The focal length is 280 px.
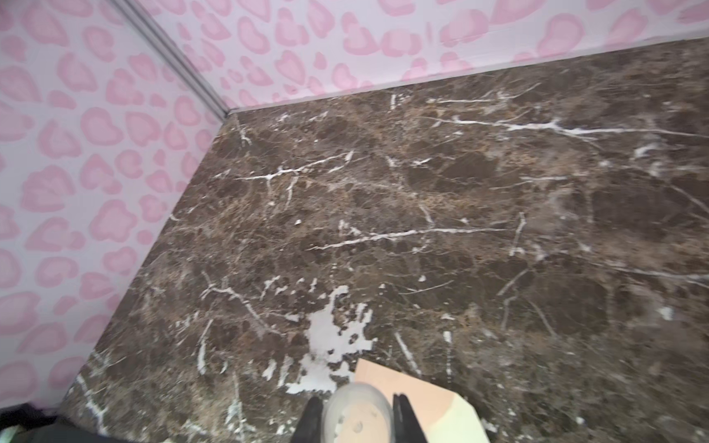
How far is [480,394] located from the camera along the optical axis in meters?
0.266

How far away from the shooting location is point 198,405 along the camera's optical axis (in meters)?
0.379

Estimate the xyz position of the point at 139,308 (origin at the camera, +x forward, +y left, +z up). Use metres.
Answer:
(0.525, 0.409, -0.155)

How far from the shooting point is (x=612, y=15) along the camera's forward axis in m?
0.389

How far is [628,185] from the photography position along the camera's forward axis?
30.3 centimetres

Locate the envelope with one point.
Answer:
(411, 393)

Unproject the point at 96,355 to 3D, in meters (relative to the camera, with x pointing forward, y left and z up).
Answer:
(0.512, 0.482, -0.234)

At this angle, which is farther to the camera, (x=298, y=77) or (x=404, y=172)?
(x=298, y=77)

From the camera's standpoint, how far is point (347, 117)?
1.806 ft

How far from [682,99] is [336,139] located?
0.463 meters

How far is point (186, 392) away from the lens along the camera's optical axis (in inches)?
15.61

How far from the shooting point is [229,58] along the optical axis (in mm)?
653

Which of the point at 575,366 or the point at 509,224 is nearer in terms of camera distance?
the point at 575,366

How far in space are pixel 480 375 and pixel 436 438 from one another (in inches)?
2.77

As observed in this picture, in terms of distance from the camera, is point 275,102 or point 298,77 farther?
point 275,102

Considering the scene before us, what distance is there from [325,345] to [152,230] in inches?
22.73

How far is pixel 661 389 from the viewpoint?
0.222m

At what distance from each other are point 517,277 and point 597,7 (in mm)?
375
